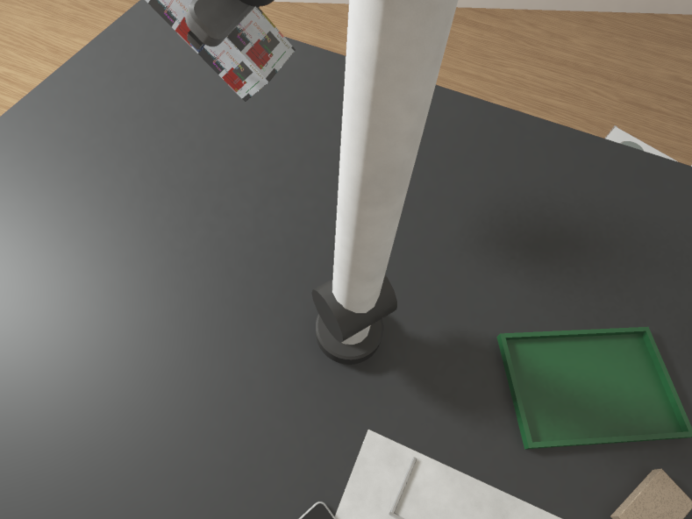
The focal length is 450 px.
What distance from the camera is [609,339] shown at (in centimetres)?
79.9

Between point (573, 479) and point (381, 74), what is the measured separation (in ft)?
2.248

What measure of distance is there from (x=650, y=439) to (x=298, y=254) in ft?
2.165

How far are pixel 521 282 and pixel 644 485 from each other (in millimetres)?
364

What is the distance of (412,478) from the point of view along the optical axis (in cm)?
67.0

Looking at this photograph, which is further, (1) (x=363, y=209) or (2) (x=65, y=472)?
(2) (x=65, y=472)

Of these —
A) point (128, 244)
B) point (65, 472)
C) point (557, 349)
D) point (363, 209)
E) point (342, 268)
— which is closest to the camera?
point (363, 209)

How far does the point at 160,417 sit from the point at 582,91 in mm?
2698

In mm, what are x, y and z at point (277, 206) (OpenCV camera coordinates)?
(-139, -108, 907)

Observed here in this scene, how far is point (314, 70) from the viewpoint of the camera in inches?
44.28

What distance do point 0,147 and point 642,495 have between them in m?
1.337

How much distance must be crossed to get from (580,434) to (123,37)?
134.8 centimetres

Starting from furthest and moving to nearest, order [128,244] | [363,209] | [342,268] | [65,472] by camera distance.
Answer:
[128,244] > [65,472] > [342,268] > [363,209]

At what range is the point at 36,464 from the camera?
0.652 metres

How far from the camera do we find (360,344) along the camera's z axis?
0.735 m

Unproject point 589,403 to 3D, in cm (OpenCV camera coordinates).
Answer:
(40.5, 23.9, 73.9)

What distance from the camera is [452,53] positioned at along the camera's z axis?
102.29 inches

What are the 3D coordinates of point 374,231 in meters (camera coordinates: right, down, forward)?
(0.029, -0.028, 0.447)

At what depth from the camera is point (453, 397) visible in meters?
0.735

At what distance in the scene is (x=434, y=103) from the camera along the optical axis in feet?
3.576

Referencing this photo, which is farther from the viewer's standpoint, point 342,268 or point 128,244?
point 128,244

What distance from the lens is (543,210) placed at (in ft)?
3.088
